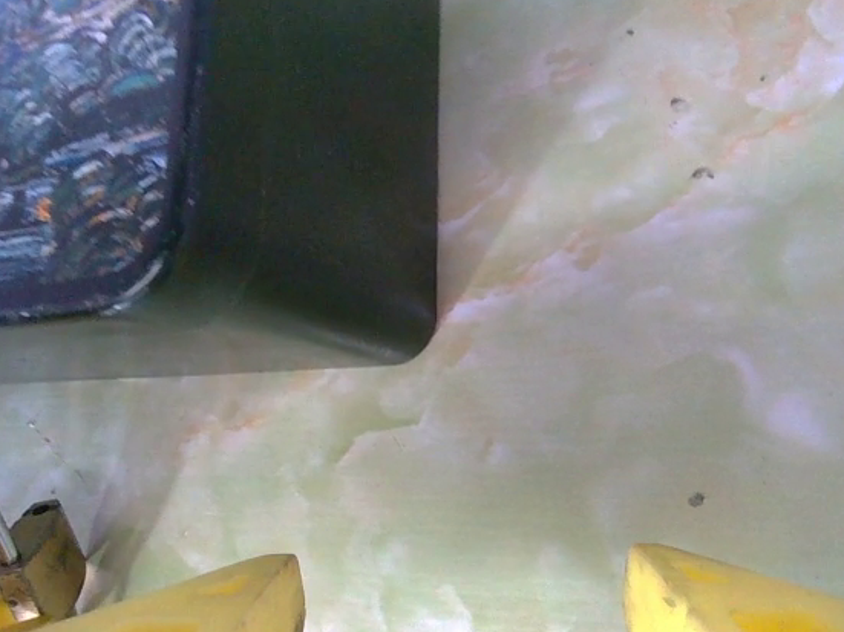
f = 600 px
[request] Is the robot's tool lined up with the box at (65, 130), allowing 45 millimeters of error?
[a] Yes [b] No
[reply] b
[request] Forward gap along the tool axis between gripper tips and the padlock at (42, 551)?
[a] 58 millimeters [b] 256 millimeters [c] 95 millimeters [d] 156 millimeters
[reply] a
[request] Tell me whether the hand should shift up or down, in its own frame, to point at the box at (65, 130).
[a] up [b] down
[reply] a
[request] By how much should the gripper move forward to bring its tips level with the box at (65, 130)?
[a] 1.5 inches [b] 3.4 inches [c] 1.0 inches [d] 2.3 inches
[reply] c
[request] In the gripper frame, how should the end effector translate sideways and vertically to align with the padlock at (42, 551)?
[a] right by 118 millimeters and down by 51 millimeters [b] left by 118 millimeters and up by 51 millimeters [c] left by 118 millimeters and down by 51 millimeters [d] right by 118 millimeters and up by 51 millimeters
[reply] c
